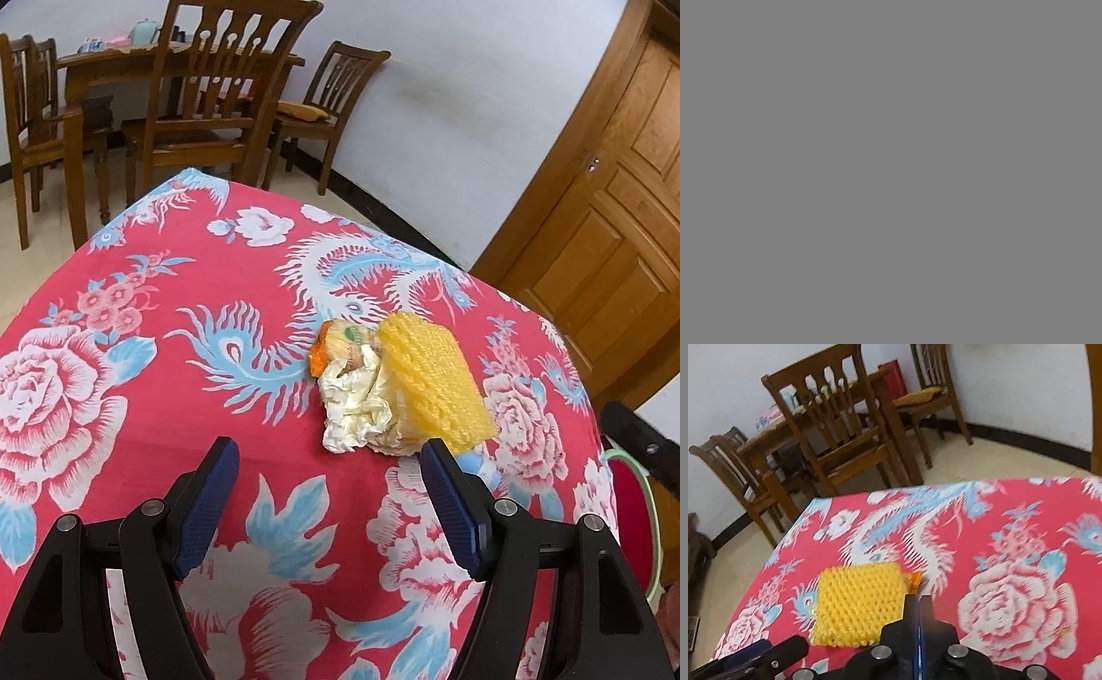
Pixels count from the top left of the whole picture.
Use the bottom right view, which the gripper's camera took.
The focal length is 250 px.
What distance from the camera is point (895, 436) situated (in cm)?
133.0

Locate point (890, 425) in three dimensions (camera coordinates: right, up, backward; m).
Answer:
(-0.029, 0.460, -1.291)

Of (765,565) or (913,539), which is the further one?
(765,565)

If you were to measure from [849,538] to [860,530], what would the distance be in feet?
0.067

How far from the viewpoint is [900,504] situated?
396mm

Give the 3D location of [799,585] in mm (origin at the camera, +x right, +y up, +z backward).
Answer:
(-139, -102, -333)

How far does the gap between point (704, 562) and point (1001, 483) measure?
2750mm

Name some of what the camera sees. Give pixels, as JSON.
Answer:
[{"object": "foam net", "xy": [858, 602]}]

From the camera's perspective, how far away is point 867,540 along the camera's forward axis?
0.355 m

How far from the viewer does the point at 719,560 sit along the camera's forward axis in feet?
6.467

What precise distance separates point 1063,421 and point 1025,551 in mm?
1264

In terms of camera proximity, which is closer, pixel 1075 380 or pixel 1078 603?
pixel 1078 603

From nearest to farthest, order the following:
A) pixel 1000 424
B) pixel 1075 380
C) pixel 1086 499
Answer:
pixel 1086 499
pixel 1075 380
pixel 1000 424

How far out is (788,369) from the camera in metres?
0.767

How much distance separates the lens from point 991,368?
1.298 meters

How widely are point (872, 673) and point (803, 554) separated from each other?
0.352 meters

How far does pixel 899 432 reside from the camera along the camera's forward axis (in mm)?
1337

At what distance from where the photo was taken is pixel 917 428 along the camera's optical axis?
153.3 cm
